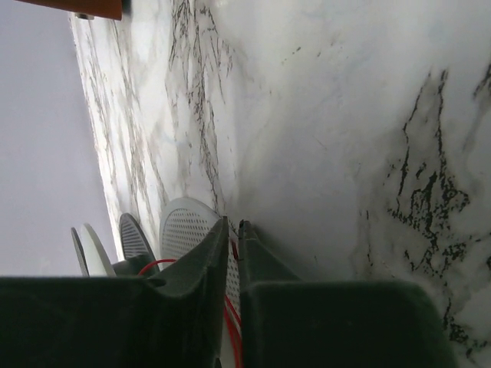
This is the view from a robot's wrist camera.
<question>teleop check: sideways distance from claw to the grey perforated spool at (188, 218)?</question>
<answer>left: 3.6 centimeters</answer>
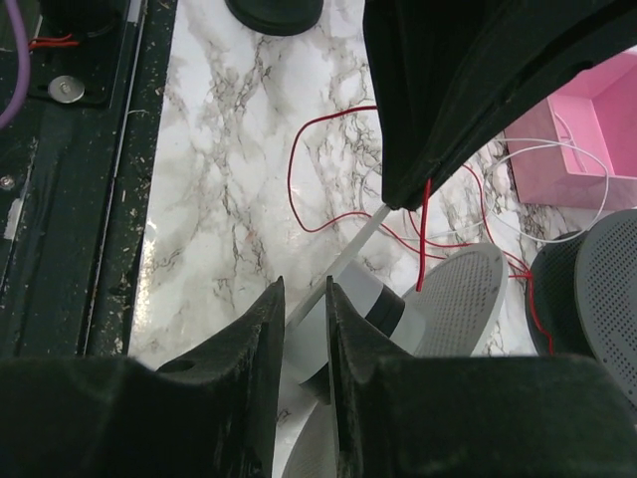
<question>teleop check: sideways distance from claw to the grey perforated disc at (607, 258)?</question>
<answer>right: 26.7 centimeters</answer>
